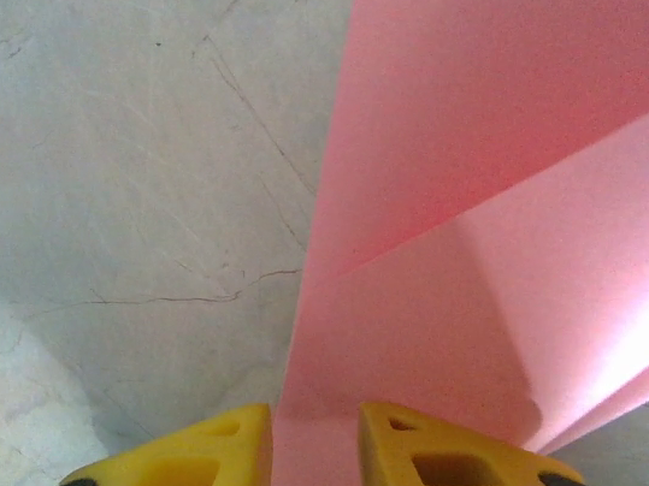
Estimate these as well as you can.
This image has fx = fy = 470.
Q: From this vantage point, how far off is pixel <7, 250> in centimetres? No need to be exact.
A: About 18 cm
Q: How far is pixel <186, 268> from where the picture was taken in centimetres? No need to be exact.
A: About 12 cm
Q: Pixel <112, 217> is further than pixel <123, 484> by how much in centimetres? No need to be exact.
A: About 7 cm
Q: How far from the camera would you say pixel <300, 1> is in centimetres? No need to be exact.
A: About 9 cm
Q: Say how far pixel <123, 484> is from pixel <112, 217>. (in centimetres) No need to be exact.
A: About 9 cm
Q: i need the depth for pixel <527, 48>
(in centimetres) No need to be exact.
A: About 7 cm
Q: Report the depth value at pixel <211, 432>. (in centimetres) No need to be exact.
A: About 8 cm
